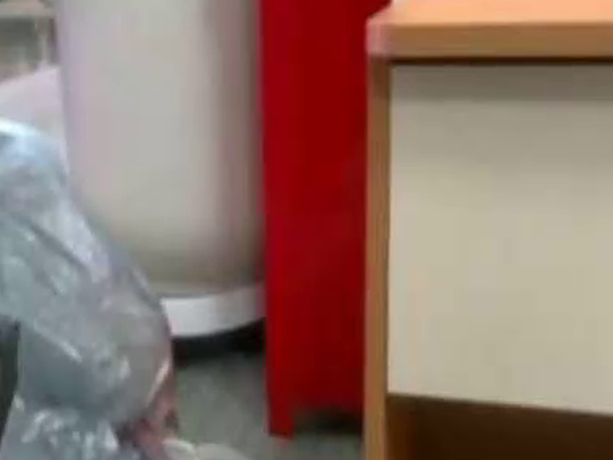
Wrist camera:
Roughly how far is pixel (276, 105) from pixel (220, 139) in the actual scene (cm)?
Answer: 15.7
Given 200cm, is pixel (96, 23) nearer the camera than that? Yes or no?
Answer: yes
Pixel (508, 444) vs pixel (389, 226): how much deeper into the scene is the first (cm)?
Answer: 33.8
What is the Euclidean distance between pixel (164, 272) and pixel (508, 444) (cm)?
Answer: 52.4
Does pixel (276, 105) sit beyond the 200cm mark from the camera? Yes or no?
Answer: no
Pixel (351, 392) to pixel (96, 23), how far (cm)?
Answer: 48.4
What distance separates pixel (351, 392) from the camera (cm)?
Answer: 96.7
